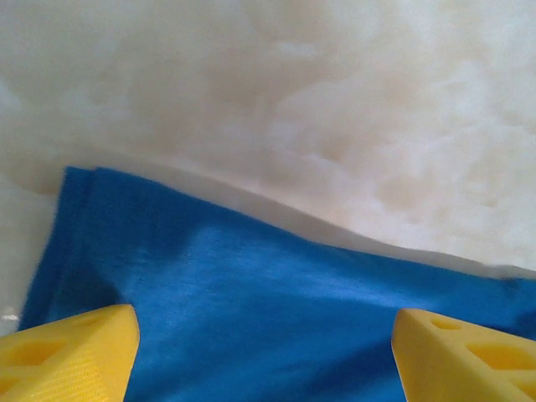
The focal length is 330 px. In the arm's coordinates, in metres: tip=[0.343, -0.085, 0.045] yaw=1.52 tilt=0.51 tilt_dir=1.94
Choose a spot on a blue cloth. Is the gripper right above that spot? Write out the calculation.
Blue cloth: at (252, 311)
Spot straight below the gripper: (237, 291)
Gap right in the image ~ 0.006 m
Gap up in the image ~ -0.011 m
Image right, in the arm's axes = (cos(yaw), sin(yaw)) = (cos(1.52), sin(1.52)) = (0.051, 0.999)
Image up, in the arm's axes = (-sin(yaw), cos(yaw)) = (-0.999, 0.051)
Move = gap right * image right + gap up * image up = 0.006 * (0.051, 0.999) + (-0.011) * (-0.999, 0.051) = (0.011, 0.005) m
New position = tip + move = (0.343, -0.085) + (0.011, 0.005) = (0.354, -0.080) m
Length of the move = sqrt(0.011**2 + 0.005**2) = 0.012 m
Lined up (within 0.02 m)? 0.012 < 0.02, so yes
